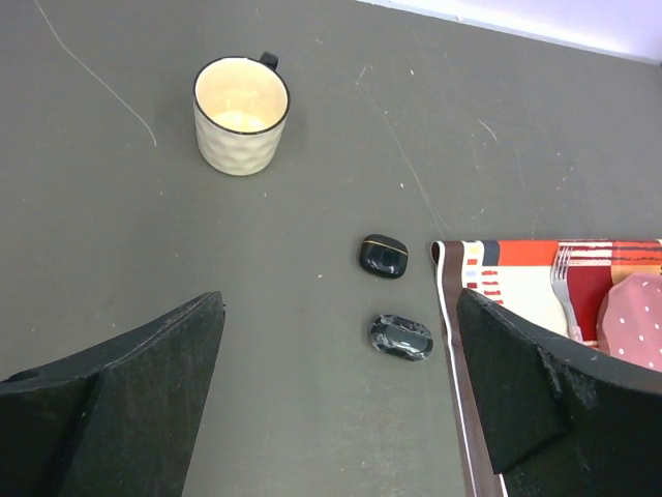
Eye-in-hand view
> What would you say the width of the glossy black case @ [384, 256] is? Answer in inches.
2.1in
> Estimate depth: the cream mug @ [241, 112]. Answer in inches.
16.8in
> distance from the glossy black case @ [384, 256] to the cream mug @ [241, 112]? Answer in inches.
8.5in
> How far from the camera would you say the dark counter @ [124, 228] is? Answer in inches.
15.3in
